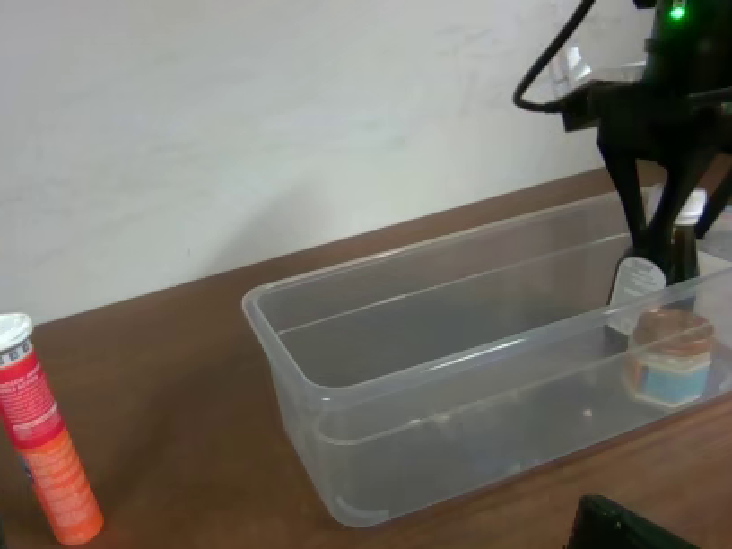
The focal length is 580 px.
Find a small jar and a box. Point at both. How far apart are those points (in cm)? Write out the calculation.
Small jar: pixel (671, 339), depth ~ 32.6 cm
Box: pixel (436, 339), depth ~ 41.8 cm
Offset across the image ~ 11.1 cm
Depth offset = 41.8 - 32.6 = 9.2 cm
Total distance = sqrt(offset across the image**2 + depth offset**2) = sqrt(11.1**2 + 9.2**2) = 14.4 cm
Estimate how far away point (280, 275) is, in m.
0.643
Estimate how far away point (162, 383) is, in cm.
47.9
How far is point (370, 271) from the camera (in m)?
0.380
